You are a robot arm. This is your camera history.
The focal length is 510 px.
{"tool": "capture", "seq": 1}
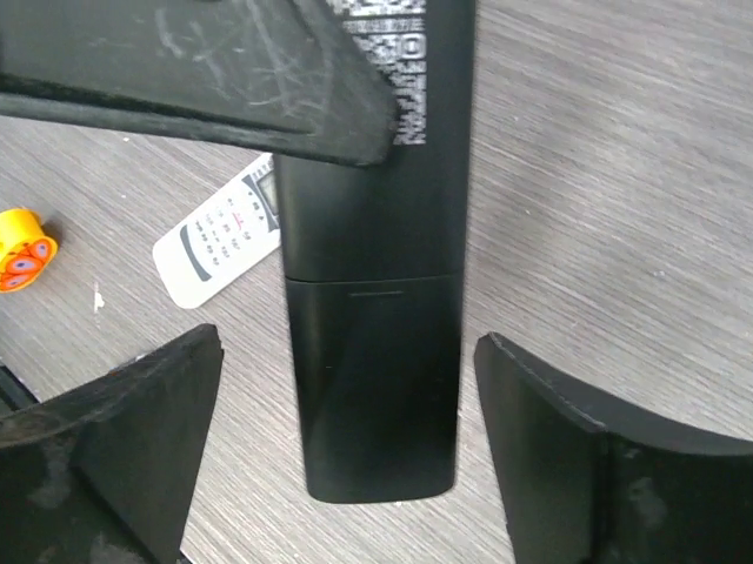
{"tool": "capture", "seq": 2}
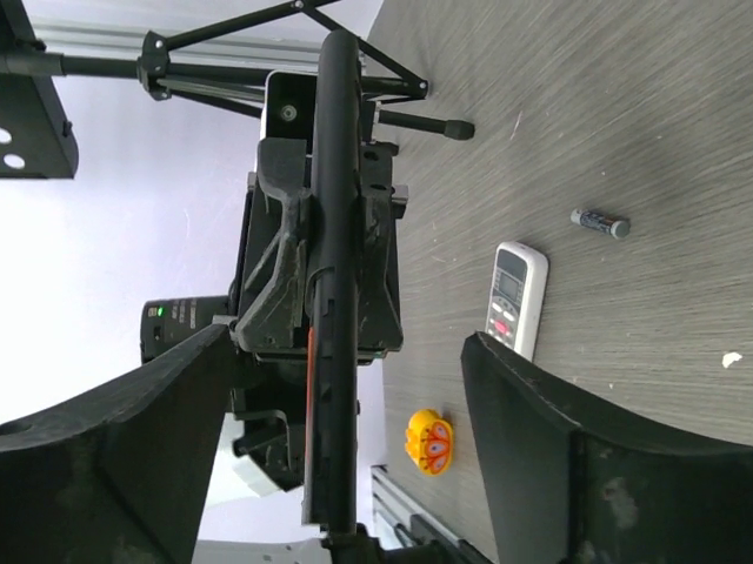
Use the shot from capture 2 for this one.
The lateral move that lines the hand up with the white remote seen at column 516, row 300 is twelve centimetres to the right.
